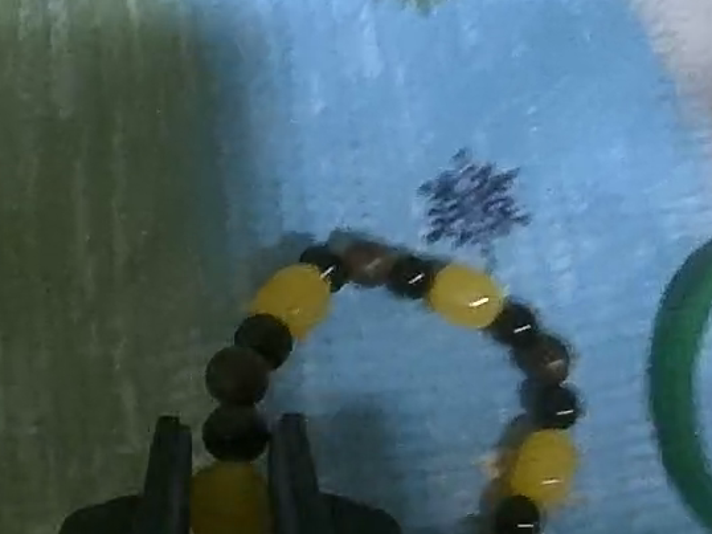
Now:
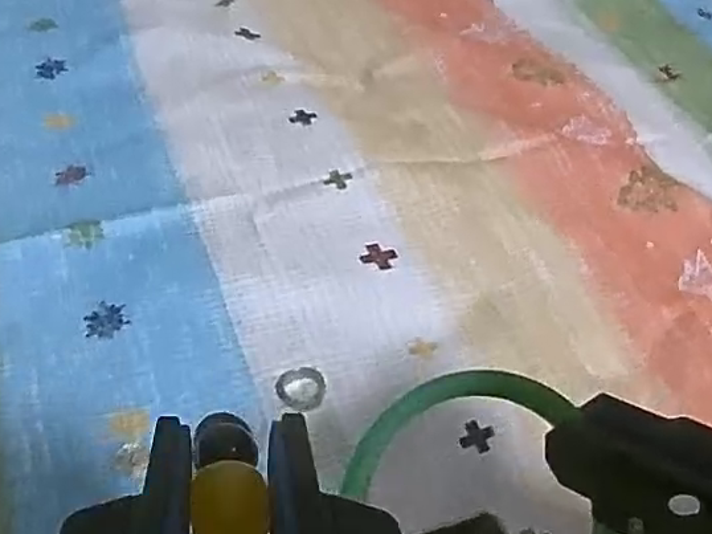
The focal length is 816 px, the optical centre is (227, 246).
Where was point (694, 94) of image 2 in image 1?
out of view
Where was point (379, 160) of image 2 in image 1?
out of view
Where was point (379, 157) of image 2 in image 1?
out of view
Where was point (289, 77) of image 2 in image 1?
out of view
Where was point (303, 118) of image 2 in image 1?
out of view
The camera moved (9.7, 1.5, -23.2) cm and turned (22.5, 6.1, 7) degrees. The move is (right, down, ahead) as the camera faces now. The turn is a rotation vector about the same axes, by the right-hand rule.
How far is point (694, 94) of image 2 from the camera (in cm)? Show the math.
Same point in image 1: out of view, so can't triangulate
Depth by eye: about 55.8 cm
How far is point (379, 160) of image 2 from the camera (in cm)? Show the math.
Same point in image 1: out of view, so can't triangulate
Depth by eye: about 47.1 cm
